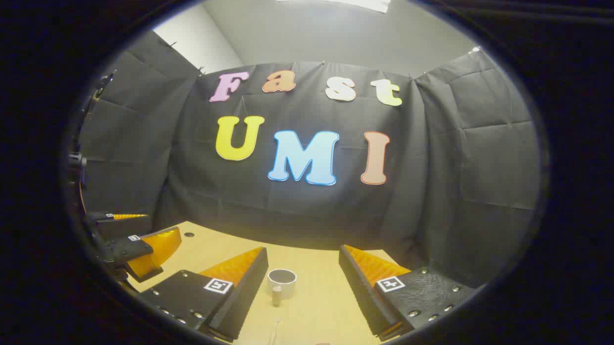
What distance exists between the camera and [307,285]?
38.0 cm

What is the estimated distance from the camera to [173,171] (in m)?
0.814

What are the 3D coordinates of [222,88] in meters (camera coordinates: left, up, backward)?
(0.652, 0.749, -0.932)

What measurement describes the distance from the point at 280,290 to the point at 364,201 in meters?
0.603

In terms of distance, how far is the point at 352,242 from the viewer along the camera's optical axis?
0.720m

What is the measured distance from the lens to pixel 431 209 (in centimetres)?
56.5

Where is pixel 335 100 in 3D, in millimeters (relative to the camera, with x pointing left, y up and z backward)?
(-170, 484, -837)

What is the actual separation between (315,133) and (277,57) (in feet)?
4.135

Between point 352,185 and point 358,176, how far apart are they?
56 mm

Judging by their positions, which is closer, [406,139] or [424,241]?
[424,241]

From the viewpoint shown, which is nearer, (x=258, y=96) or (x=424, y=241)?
(x=424, y=241)

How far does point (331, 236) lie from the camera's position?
0.734m

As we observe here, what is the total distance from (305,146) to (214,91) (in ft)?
3.055

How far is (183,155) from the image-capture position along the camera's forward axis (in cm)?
84.5

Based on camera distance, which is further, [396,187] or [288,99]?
[288,99]

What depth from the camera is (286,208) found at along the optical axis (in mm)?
774

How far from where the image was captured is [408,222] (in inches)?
25.94
